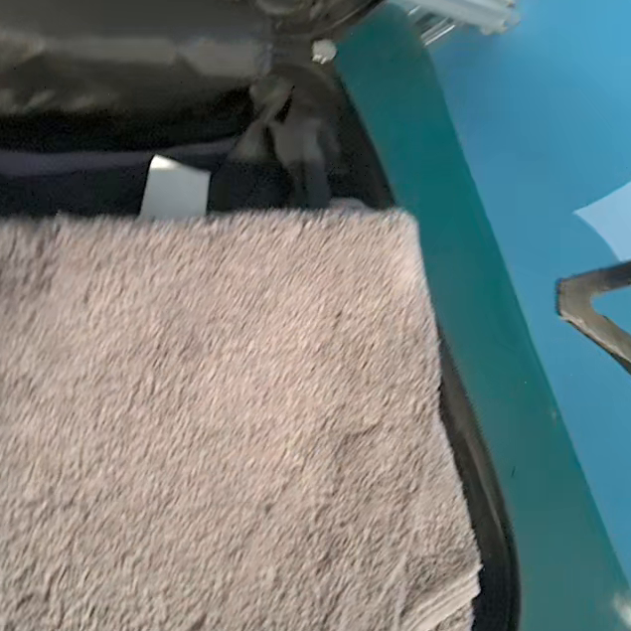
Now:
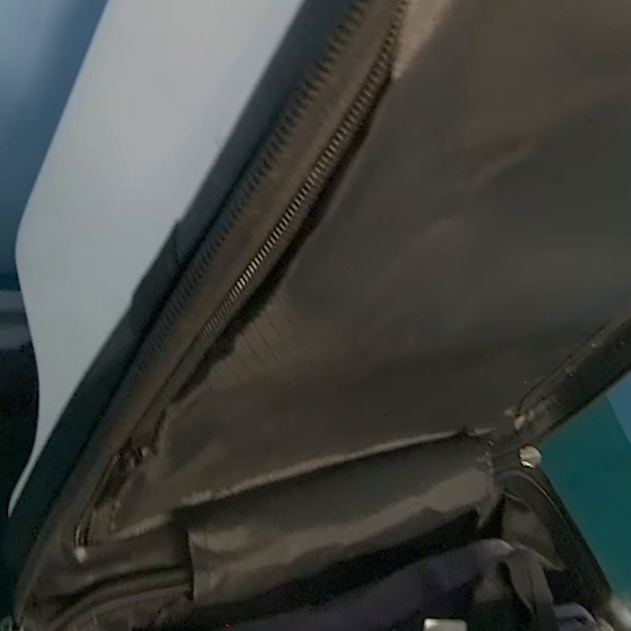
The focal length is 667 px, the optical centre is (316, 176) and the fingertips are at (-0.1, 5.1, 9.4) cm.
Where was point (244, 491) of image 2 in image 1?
out of view
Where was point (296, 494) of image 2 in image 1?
out of view
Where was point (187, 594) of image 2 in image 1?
out of view
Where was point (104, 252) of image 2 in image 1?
out of view
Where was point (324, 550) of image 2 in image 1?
[4, 49]
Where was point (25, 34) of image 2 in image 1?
out of view
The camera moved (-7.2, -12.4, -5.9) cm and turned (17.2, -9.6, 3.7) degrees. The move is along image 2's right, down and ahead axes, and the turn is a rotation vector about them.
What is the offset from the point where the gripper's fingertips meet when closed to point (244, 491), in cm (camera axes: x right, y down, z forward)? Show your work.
In image 1: out of view, so can't triangulate
Estimated depth ≈ 29.2 cm
Right of the camera ≈ -3.1 cm
Down from the camera ≈ 12.8 cm
Offset = (right, down, depth) - fingertips = (-3.1, 12.8, 29.2) - (-0.1, 5.1, 9.4) = (-3.0, 7.7, 19.8) cm
Between the fingers? no
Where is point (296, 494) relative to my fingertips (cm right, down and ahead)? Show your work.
In image 1: out of view, so can't triangulate
Estimated depth ≈ 30.9 cm
Right of the camera ≈ -0.9 cm
Down from the camera ≈ 13.7 cm
Offset = (right, down, depth) - fingertips = (-0.9, 13.7, 30.9) - (-0.1, 5.1, 9.4) = (-0.8, 8.6, 21.5) cm
Between the fingers? no
